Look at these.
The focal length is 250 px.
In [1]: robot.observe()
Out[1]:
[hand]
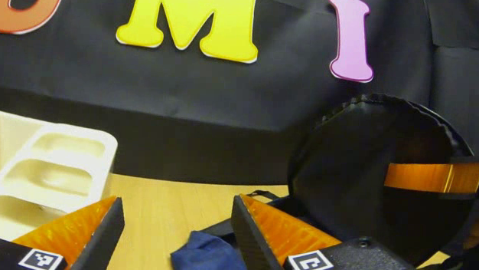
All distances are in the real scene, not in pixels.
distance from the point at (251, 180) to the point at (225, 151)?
12.7 cm
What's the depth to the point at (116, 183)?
46.4 cm
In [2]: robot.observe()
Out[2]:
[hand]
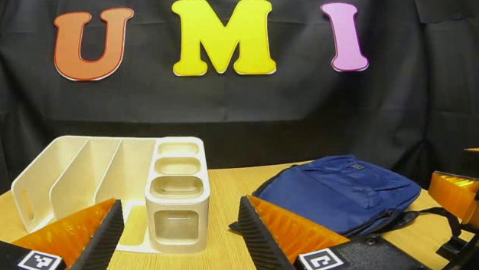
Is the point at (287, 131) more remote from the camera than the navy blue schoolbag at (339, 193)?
Yes
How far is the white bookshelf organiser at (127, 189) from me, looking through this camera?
50.7 cm
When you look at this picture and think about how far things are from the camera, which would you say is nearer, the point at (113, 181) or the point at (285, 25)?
The point at (113, 181)
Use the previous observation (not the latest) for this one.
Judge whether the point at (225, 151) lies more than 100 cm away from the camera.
No
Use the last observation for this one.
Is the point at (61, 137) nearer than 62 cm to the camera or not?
Yes
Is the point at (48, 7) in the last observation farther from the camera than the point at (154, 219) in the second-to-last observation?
Yes
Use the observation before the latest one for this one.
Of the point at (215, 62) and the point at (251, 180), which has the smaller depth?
The point at (215, 62)
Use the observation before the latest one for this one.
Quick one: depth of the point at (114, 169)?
51.4 cm
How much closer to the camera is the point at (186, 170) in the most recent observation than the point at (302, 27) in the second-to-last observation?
11.0 cm
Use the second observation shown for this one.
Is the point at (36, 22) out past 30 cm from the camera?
Yes
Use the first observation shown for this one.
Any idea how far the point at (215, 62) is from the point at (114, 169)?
37.4 cm
